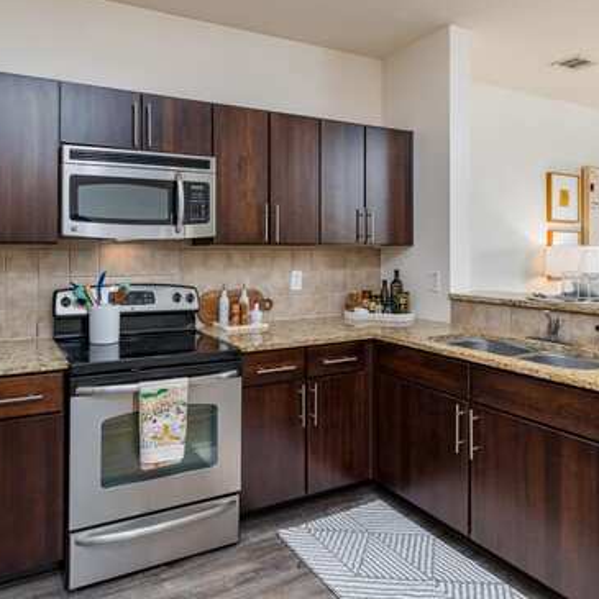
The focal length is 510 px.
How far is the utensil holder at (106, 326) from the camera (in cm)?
242.4
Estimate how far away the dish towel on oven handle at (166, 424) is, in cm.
213.5
